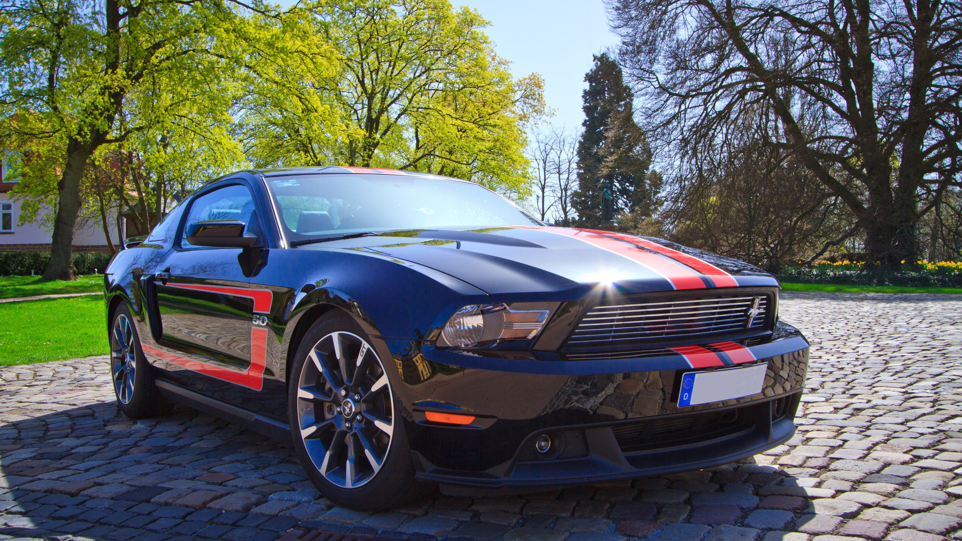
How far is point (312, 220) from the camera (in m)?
3.48
